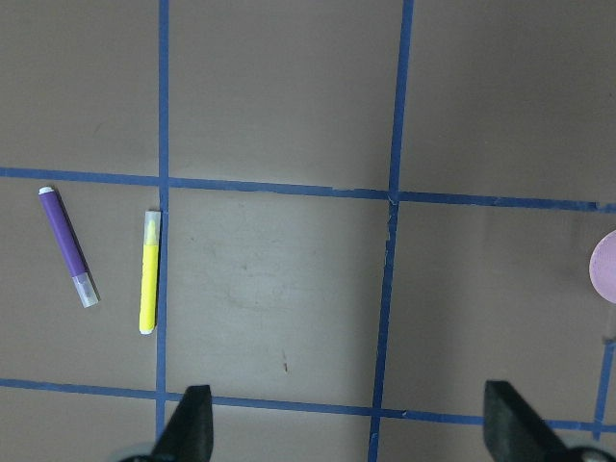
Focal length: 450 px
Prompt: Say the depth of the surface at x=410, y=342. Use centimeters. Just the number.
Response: 48.2

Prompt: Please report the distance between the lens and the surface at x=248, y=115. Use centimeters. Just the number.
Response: 45.6

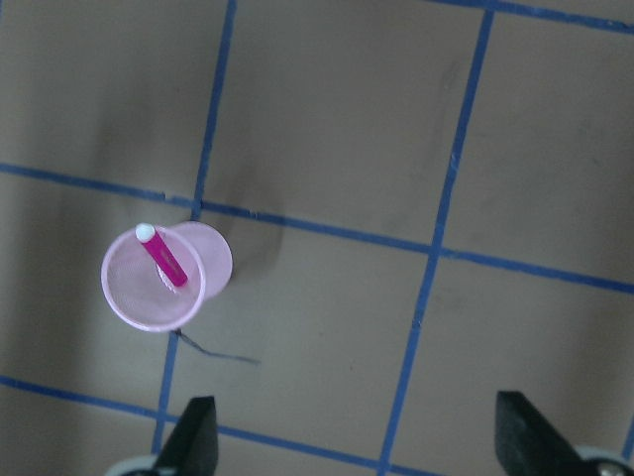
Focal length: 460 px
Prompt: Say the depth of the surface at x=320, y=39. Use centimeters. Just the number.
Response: 44.7

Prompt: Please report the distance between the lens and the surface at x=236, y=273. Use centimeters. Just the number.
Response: 48.0

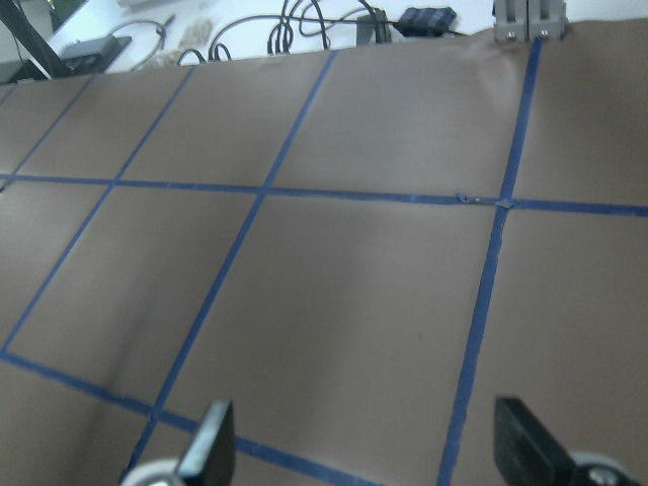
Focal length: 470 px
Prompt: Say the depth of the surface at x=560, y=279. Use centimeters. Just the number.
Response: 34.4

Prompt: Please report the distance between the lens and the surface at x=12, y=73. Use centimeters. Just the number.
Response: 101.3

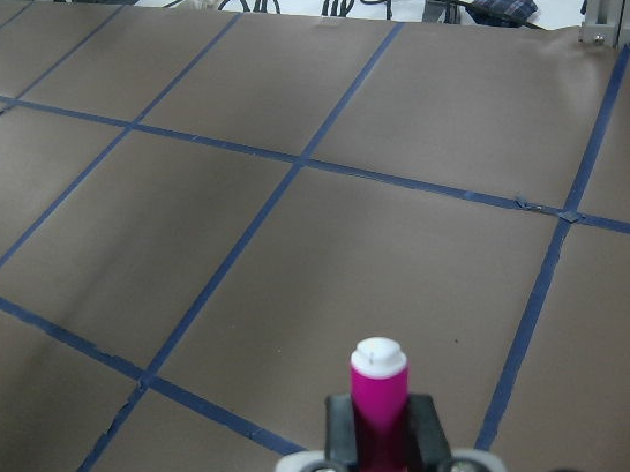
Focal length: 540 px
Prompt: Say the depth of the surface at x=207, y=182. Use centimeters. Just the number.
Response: 54.0

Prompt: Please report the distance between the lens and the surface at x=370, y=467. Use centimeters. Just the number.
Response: 11.3

